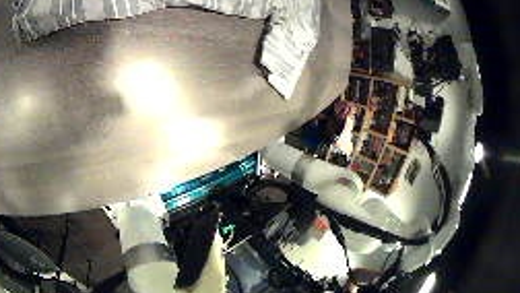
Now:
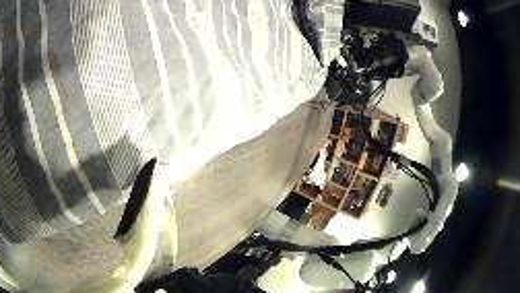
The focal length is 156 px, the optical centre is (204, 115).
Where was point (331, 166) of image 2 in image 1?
[359, 138]
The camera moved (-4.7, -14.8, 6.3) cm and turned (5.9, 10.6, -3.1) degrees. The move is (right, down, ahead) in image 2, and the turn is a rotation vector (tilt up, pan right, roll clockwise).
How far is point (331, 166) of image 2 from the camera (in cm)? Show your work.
Match in image 1: (359, 138)
Lens distortion: too large to triangulate
Depth by eye ≈ 175.6 cm
